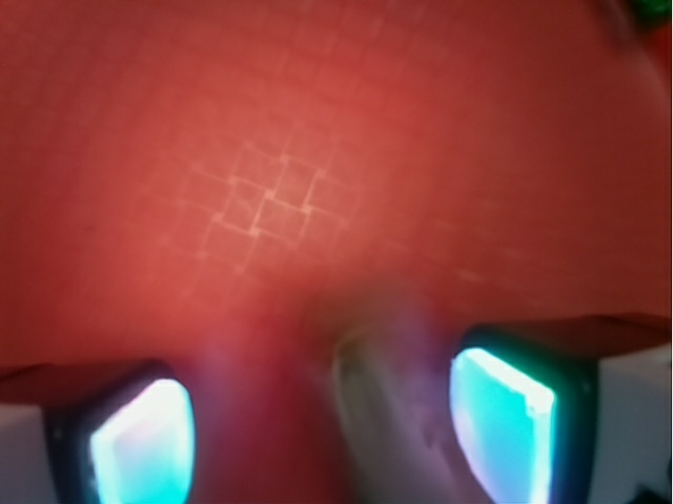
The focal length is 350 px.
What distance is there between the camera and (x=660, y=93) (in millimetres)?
91

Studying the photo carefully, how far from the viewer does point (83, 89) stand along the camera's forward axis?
0.259 feet
